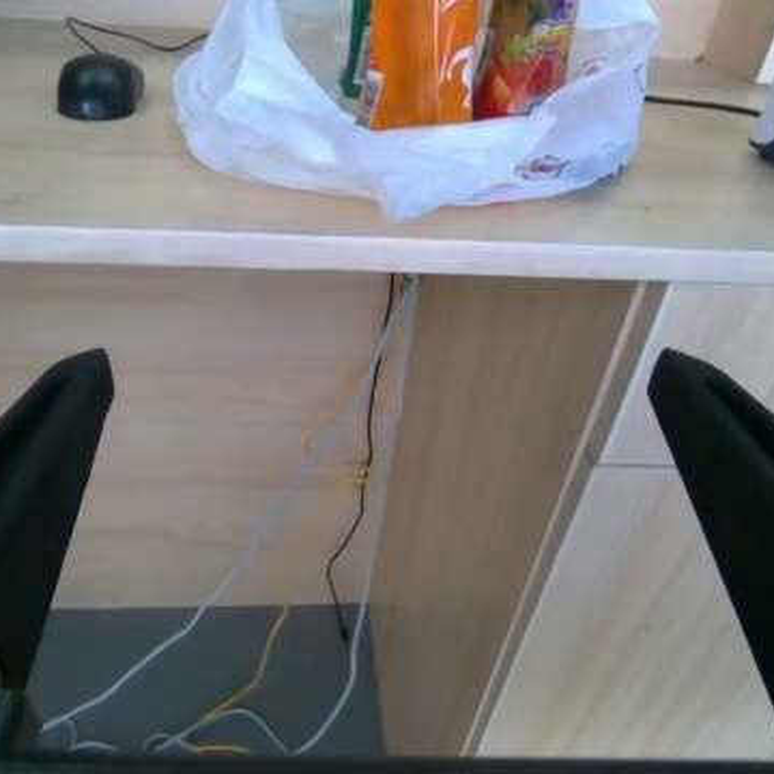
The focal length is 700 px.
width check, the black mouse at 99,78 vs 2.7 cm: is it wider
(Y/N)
Y
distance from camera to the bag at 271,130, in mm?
That's 315 mm.
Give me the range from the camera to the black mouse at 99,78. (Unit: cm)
46.1 cm.
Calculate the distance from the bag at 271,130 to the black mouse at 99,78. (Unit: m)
My estimate is 0.215 m.
